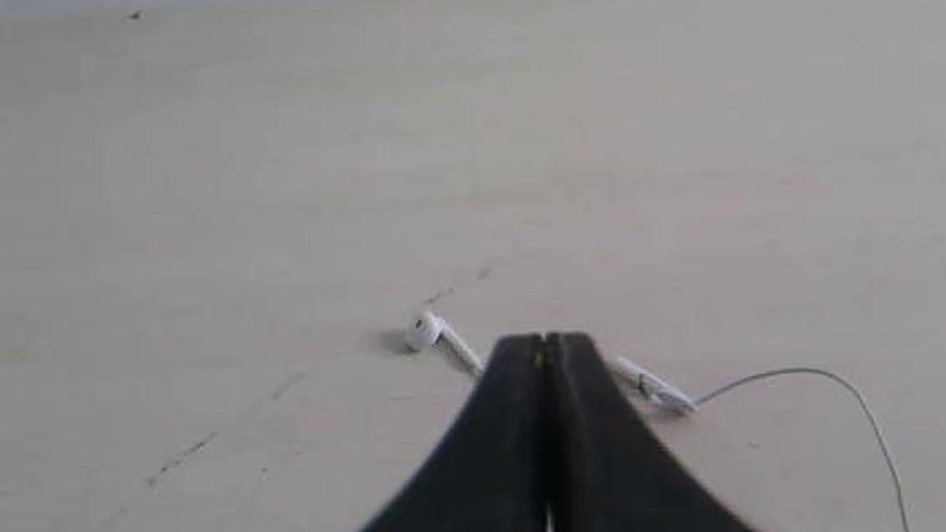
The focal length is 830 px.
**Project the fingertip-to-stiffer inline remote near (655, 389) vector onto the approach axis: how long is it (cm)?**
Ignoring sideways offset, the stiffer inline remote near (655, 389) is ahead of the fingertips along the tool axis by 17.8cm.

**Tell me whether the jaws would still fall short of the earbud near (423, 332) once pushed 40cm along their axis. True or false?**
false

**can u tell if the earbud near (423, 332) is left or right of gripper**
From the hand's current position, the earbud near (423, 332) is to the left.

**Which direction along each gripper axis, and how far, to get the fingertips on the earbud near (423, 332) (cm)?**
The hand-frame displacement from the fingertips to the earbud near (423, 332) is 5.0cm to the left, 11.9cm down and 21.3cm forward.

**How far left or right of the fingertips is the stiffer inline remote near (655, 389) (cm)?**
With respect to the gripper tips, the lateral displacement of the stiffer inline remote near (655, 389) is 4.7cm to the right.

